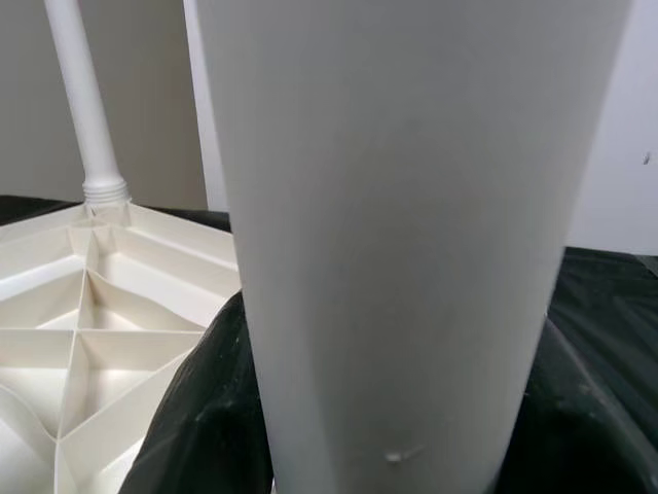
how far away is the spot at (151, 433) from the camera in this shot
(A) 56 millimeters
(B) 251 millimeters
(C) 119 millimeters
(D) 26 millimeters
A
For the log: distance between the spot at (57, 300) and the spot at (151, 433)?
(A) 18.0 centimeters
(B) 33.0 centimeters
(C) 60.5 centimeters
B
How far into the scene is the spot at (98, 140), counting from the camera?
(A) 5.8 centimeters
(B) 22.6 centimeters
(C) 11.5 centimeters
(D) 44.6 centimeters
D
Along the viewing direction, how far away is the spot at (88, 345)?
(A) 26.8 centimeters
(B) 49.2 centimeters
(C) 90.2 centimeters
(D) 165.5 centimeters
A
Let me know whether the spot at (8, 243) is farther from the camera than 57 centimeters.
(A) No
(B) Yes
A
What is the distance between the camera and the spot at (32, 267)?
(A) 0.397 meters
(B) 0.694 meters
A
